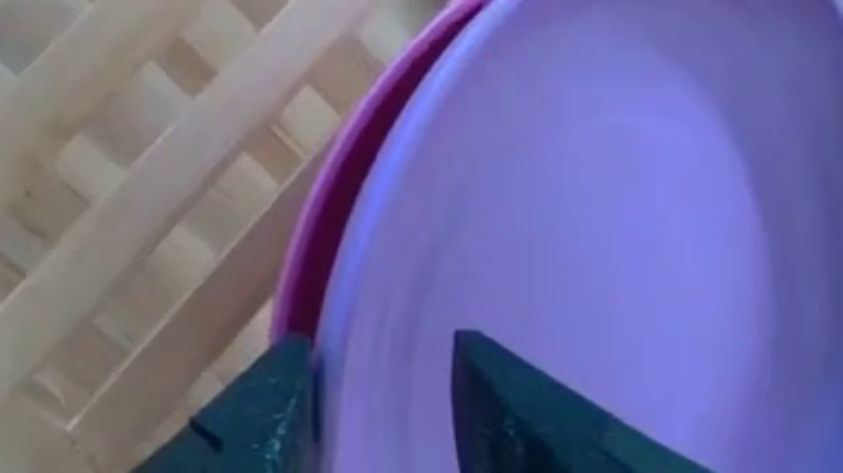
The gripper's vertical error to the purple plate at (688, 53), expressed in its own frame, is 3.9 centimetres up.
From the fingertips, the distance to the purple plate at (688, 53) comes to 11.2 centimetres.
